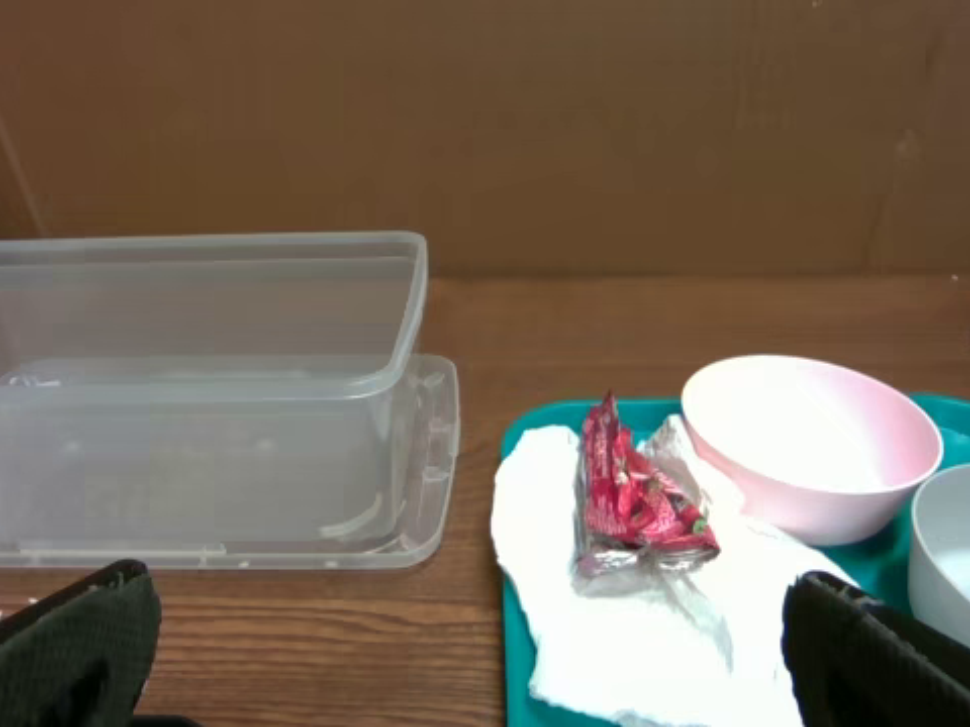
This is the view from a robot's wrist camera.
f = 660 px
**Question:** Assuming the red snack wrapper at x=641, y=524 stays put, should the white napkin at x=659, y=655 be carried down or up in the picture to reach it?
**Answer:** up

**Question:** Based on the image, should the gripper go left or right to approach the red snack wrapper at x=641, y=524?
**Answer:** right

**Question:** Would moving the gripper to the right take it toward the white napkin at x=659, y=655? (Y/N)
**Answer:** Y

